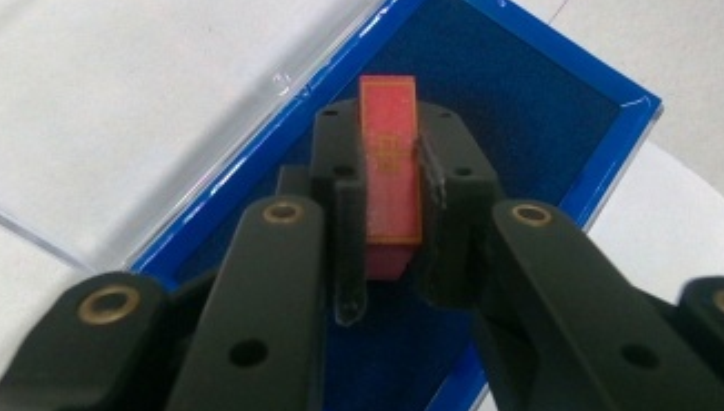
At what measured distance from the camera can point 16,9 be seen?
14.9 cm

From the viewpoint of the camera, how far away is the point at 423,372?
0.115 metres

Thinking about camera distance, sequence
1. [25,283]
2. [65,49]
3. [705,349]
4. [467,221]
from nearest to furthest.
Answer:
1. [705,349]
2. [467,221]
3. [25,283]
4. [65,49]

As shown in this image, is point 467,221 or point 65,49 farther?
point 65,49

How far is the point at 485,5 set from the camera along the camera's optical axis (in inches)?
5.79

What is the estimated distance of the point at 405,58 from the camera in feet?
0.458

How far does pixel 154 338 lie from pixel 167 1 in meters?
0.133

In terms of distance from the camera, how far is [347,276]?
0.089 m

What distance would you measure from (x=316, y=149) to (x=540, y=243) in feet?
0.148

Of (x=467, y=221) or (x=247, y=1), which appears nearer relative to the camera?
(x=467, y=221)

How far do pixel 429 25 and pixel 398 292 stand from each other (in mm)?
80

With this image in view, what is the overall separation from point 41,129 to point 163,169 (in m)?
0.039

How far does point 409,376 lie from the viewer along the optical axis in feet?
0.374

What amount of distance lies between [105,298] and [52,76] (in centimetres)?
11.4

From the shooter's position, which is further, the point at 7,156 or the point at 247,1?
the point at 247,1

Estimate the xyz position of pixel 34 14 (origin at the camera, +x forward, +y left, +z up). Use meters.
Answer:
(0.149, 0.106, 0.062)

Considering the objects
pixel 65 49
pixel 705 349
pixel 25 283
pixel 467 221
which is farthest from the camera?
pixel 65 49

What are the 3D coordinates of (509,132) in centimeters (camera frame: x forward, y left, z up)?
(13.6, -4.1, 2.1)

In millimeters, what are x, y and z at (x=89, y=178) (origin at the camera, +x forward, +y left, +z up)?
(136, 78, 8)

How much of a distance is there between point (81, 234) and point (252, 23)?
0.083 m

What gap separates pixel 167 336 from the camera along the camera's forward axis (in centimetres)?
6.5

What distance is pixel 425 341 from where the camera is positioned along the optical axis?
4.60 inches

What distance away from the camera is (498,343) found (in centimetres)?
8.0
